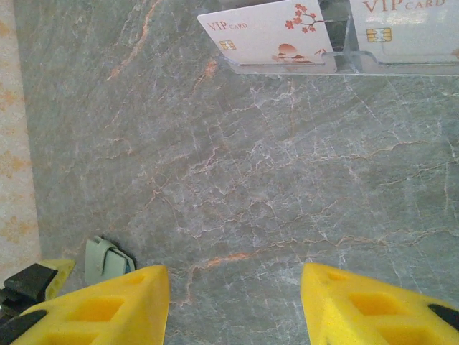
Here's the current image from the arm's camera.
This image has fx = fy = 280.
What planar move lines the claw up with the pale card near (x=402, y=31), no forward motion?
right 8.1 cm, then up 7.4 cm
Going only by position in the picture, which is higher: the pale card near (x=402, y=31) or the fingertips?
the pale card near (x=402, y=31)
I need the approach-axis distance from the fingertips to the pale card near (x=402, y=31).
8.0 cm
